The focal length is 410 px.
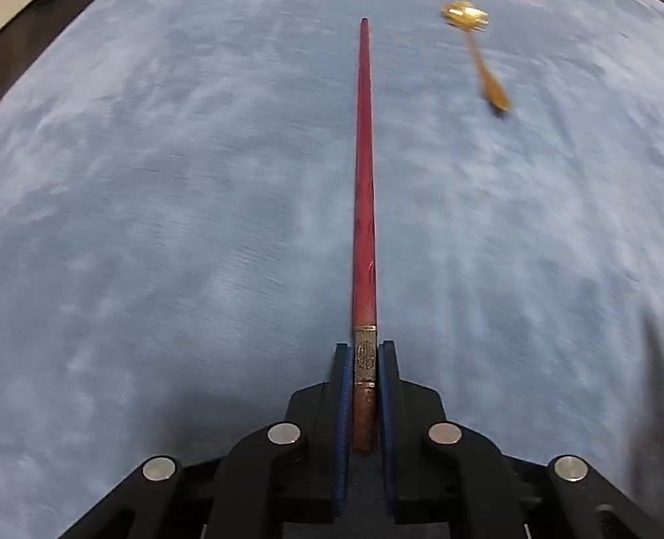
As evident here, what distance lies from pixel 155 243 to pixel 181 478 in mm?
105

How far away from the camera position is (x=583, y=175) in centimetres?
17.0

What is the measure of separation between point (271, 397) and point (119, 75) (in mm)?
208

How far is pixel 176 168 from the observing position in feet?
0.551

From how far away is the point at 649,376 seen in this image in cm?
12.3

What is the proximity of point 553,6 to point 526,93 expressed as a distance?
17.1 cm

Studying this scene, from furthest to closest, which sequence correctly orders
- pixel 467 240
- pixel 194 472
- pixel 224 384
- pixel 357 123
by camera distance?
1. pixel 357 123
2. pixel 467 240
3. pixel 224 384
4. pixel 194 472

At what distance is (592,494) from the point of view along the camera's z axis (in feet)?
0.165

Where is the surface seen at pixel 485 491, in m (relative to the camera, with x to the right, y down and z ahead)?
(0.026, 0.039, 0.060)

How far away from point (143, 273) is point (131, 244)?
0.050 ft

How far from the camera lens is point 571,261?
0.147m

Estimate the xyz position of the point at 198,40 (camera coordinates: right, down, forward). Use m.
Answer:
(-0.087, -0.142, 0.219)

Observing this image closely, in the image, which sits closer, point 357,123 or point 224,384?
point 224,384

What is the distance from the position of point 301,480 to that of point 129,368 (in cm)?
8.6

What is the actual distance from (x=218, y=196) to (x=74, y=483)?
12.6 cm

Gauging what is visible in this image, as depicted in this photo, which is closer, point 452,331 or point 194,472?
point 194,472

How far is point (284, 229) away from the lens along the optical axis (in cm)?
15.4

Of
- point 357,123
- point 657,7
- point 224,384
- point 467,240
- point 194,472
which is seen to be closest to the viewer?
point 194,472

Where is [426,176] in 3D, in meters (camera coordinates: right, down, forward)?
(0.040, -0.039, 0.166)

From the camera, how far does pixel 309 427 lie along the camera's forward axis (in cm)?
8.7

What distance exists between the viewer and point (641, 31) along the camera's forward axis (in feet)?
0.887

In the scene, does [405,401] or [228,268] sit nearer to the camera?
[405,401]

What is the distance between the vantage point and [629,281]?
14.3 cm
